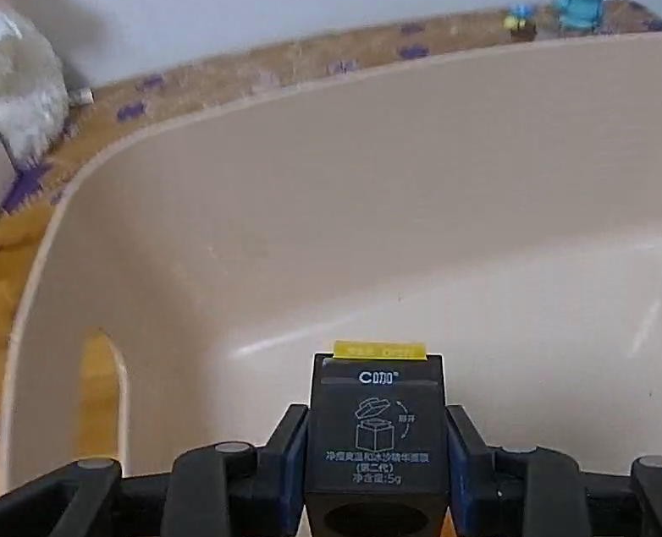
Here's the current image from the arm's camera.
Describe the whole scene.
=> A black gripper is at a small black box with white printing and a yellow strip on top. Behind it is a large beige tub with a cut-out slot in its left side. The tub sits on a brownish surface with purple patches, with a clear or whitish crinkled item at the left and a small blue object at the top right.
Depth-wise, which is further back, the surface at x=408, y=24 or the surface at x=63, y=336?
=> The surface at x=408, y=24.
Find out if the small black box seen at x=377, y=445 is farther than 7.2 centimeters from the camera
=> Yes.
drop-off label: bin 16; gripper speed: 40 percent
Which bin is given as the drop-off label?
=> The drop-off label is bin 16.
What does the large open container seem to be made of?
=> Smooth, hard plastic
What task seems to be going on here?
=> Moving a small box over a tub
